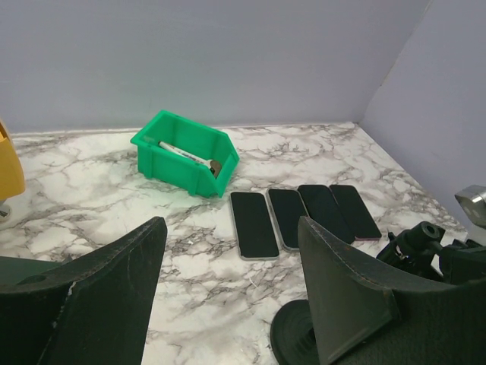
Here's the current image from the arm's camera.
Does the phone at (255, 235) fit in 100 millimeters of space side to side? Return a boolean. Answer: True
